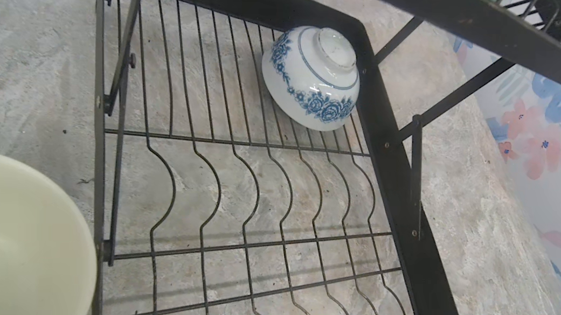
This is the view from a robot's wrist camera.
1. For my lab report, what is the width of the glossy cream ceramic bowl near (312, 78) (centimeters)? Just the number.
9.8
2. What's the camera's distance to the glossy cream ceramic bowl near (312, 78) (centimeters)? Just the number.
35.1
